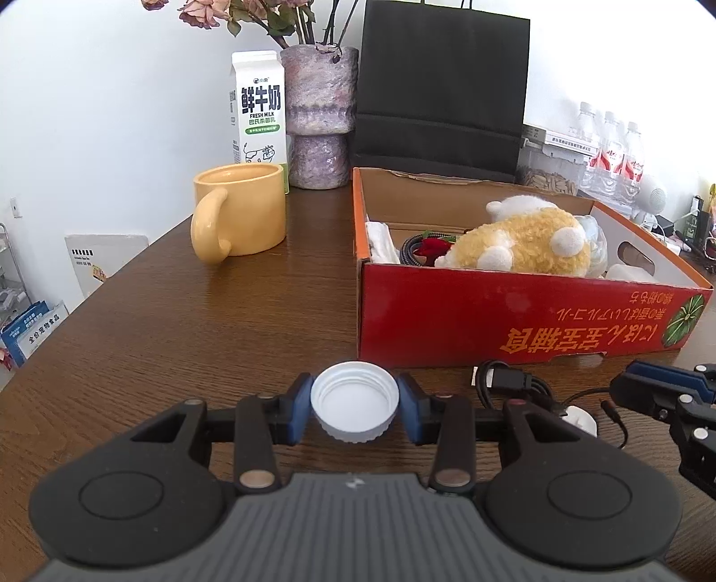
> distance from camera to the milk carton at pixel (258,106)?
about 40.9 cm
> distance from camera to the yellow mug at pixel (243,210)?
about 29.4 cm
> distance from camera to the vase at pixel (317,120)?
about 45.1 cm
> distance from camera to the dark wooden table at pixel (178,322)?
about 22.9 cm
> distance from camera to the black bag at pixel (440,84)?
about 41.2 cm
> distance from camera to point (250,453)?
about 6.8 cm
